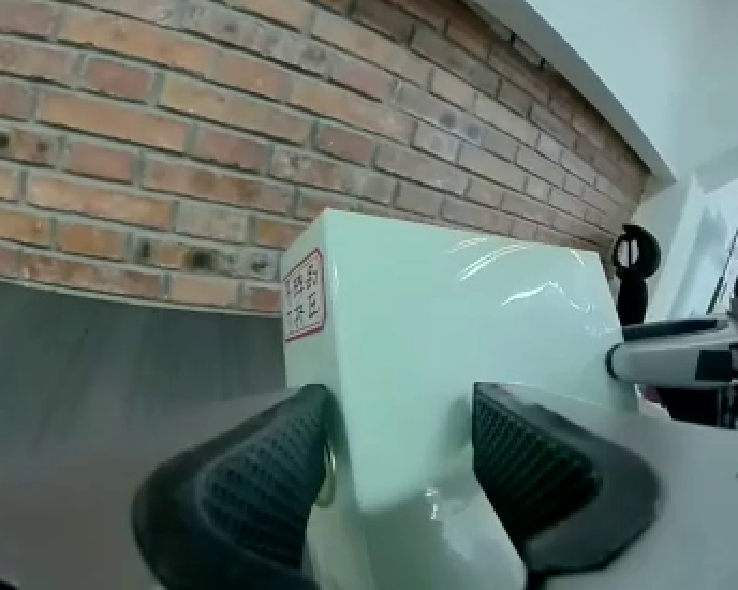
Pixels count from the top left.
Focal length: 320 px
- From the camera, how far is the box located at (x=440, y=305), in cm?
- Somewhere near 11.0 cm.
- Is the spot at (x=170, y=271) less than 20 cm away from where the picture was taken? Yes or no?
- no
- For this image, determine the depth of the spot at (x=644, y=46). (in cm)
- The spot at (x=644, y=46) sits about 53.7 cm away.
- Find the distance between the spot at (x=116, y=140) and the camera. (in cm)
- Close to 36.5 cm.
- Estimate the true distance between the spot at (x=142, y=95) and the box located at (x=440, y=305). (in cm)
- About 50.3 cm.
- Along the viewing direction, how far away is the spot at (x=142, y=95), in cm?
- About 35.2 cm.
